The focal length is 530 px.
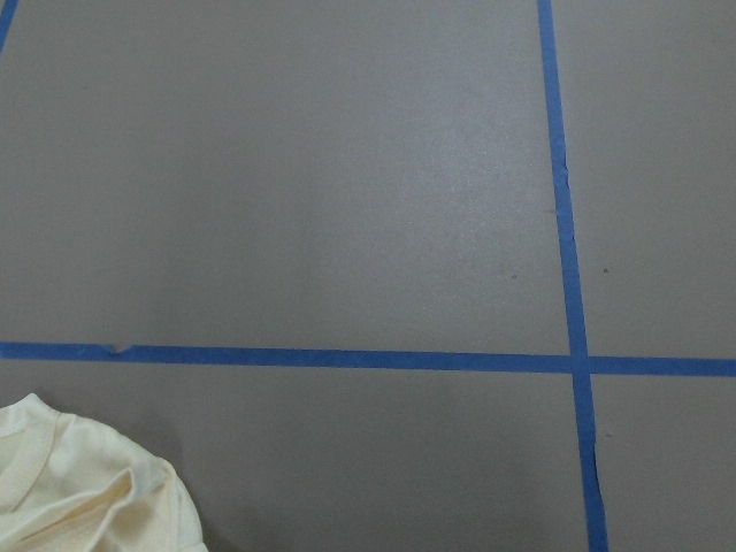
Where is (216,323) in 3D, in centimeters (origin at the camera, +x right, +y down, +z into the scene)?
(-8.9, 2.9, 31.1)

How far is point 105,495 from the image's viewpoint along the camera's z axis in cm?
27.9

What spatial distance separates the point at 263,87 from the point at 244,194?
83 millimetres

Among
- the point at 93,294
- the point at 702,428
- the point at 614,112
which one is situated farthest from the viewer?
the point at 614,112

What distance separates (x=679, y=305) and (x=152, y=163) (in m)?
0.337

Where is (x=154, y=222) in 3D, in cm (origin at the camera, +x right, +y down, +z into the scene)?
(-13.5, -3.3, 33.4)

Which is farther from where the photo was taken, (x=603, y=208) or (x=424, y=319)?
(x=603, y=208)

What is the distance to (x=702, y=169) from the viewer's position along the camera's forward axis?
13.39 inches

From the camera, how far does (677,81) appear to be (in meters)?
0.364

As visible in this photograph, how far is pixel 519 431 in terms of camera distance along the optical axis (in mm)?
287

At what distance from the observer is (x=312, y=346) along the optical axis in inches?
12.02

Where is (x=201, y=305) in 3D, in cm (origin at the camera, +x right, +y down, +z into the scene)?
(-9.9, 1.8, 31.5)

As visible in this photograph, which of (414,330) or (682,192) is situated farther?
(682,192)

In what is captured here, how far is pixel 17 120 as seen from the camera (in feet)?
1.188

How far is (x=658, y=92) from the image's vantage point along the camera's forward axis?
1.183 feet

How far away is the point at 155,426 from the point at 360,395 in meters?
0.114

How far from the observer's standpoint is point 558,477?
0.916 feet

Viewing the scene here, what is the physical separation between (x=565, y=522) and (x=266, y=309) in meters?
0.197

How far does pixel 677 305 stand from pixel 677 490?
0.336 ft

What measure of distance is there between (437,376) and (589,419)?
85 mm

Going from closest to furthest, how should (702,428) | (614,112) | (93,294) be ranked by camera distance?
(702,428) → (93,294) → (614,112)

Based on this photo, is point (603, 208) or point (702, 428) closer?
point (702, 428)

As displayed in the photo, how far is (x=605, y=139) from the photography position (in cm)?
34.9
